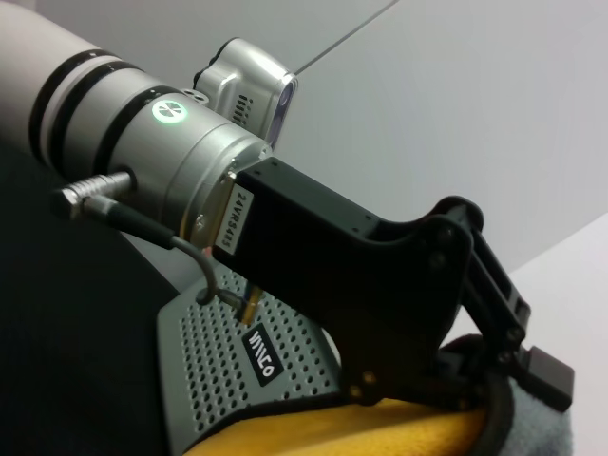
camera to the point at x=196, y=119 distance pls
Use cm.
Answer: 23.7 cm from the camera.
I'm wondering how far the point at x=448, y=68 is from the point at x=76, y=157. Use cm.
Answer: Somewhere around 50.8 cm.
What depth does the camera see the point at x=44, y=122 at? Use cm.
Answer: Somewhere near 23.9 cm.
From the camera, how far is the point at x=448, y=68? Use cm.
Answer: 65.3 cm or so.
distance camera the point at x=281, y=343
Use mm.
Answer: About 449 mm from the camera.
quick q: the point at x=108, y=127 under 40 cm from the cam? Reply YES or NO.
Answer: YES
